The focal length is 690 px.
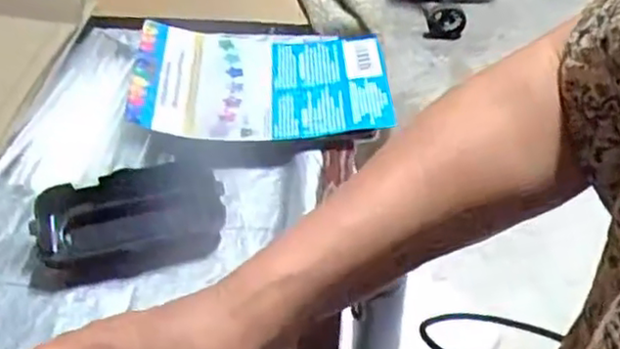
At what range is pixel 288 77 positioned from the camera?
50.9cm

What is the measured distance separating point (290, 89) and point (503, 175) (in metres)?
0.212

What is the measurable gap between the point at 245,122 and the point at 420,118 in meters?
0.158

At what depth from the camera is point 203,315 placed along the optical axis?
29.0 cm

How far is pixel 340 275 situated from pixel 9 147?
265 millimetres

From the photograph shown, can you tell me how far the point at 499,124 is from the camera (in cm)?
32.9

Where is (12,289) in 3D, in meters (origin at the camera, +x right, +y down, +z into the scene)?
(-0.174, 0.068, 0.401)

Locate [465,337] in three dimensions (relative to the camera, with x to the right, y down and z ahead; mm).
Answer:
(217, 229, 975)

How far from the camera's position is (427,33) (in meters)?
1.851

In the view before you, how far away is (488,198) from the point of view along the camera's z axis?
329 mm

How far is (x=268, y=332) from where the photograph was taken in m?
0.293

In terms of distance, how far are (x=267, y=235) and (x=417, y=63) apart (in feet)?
4.727

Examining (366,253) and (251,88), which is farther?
(251,88)

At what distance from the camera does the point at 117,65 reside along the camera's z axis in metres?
0.529

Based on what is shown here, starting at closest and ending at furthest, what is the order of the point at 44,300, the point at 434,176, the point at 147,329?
the point at 147,329 → the point at 434,176 → the point at 44,300

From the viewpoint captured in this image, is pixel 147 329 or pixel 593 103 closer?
pixel 147 329

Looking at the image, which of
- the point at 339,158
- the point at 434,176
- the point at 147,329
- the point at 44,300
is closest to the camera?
the point at 147,329

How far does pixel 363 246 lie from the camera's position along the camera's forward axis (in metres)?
0.311

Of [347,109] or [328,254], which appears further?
[347,109]

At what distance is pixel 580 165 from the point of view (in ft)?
1.132

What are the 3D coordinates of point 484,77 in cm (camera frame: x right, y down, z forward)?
(8.8, -4.9, 34.8)

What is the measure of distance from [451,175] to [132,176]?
207mm

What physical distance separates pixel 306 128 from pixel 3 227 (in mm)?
203
